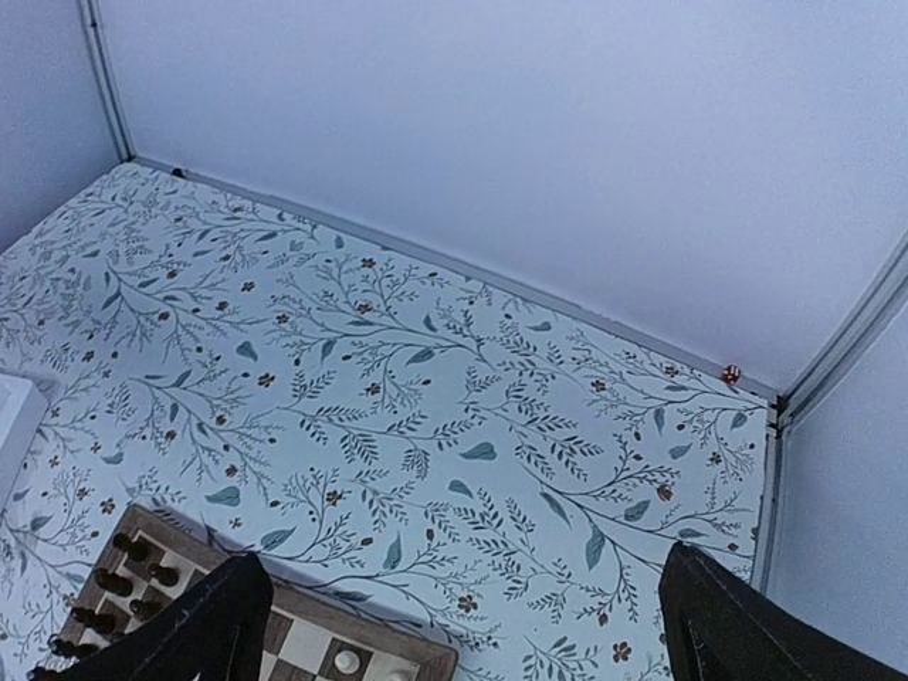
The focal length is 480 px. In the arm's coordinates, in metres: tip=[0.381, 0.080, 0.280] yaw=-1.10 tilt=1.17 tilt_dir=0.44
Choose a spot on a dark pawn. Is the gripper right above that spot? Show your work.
Dark pawn: pixel (136, 549)
Going straight down, the gripper lands at: (435, 658)
Gap right in the image: about -0.230 m
Gap up in the image: about 0.051 m
Image right, in the arm's axes = (cos(yaw), sin(yaw)) = (cos(-1.10), sin(-1.10)) = (0.454, -0.891)
Image up, in the arm's axes = (-sin(yaw), cos(yaw)) = (0.891, 0.454)
Move = gap right * image right + gap up * image up = -0.230 * (0.454, -0.891) + 0.051 * (0.891, 0.454) = (-0.059, 0.228) m
Target = tip + move = (0.381, 0.080) + (-0.059, 0.228) = (0.322, 0.308) m
Distance to move = sqrt((-0.059)^2 + 0.228^2) = 0.236 m
Lined up (within 0.02 m)? 0.236 >= 0.02, so no
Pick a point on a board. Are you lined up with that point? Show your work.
Board: pixel (307, 632)
Going straight down, the gripper lands at: (435, 658)
Gap right in the image: about -0.089 m
Gap up in the image: about 0.013 m
Image right, in the arm's axes = (cos(yaw), sin(yaw)) = (cos(-1.10), sin(-1.10)) = (0.454, -0.891)
Image up, in the arm's axes = (-sin(yaw), cos(yaw)) = (0.891, 0.454)
Move = gap right * image right + gap up * image up = -0.089 * (0.454, -0.891) + 0.013 * (0.891, 0.454) = (-0.029, 0.085) m
Target = tip + move = (0.381, 0.080) + (-0.029, 0.085) = (0.352, 0.165) m
Distance to move = sqrt((-0.029)^2 + 0.085^2) = 0.090 m
Lined up (within 0.02 m)? 0.090 >= 0.02, so no
